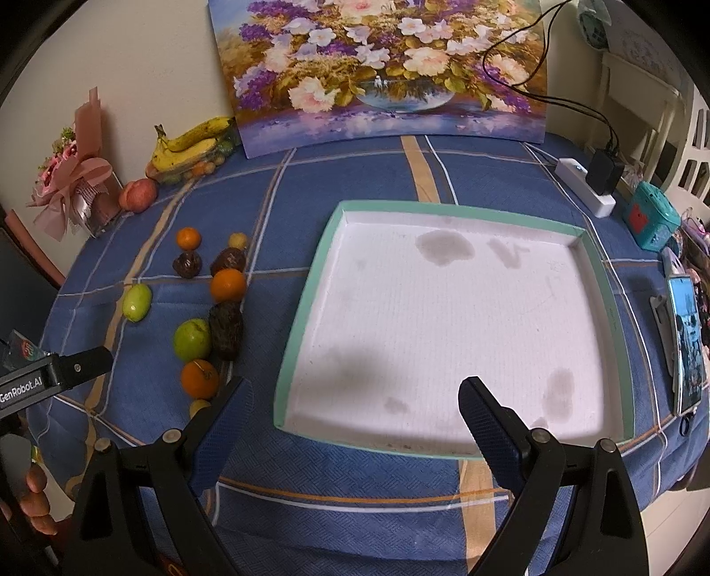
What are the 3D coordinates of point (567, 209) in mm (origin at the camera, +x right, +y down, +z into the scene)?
(291, -129, 268)

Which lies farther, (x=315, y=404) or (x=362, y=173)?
(x=362, y=173)

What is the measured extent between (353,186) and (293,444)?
0.990 feet

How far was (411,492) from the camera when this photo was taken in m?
0.151

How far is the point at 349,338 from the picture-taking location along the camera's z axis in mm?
223

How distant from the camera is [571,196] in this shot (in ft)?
0.942

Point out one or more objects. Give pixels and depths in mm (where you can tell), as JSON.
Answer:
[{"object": "flower painting", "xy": [382, 66]}, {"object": "phone", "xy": [685, 341]}, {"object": "orange", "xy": [200, 379], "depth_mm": 193}, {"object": "green apple", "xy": [191, 341], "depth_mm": 205}]

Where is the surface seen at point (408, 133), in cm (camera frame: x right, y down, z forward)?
(9.6, -29.9, 40.0)

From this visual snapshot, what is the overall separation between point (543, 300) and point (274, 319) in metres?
0.256

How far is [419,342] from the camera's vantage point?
213 millimetres

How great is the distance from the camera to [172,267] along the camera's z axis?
12.12 inches

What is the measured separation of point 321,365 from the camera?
21.4 cm

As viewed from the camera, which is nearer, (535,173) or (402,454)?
(402,454)

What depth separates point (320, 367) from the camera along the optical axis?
0.699 feet

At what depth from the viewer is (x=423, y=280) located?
243 millimetres

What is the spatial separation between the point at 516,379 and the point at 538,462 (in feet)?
0.498

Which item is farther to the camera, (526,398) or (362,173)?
(362,173)

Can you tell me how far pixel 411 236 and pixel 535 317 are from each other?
14.9 cm
